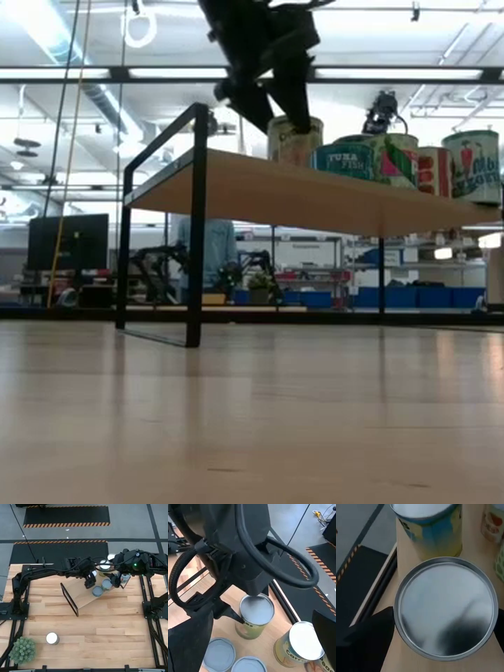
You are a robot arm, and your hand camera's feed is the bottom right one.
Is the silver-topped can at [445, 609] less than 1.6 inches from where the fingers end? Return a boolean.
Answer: true
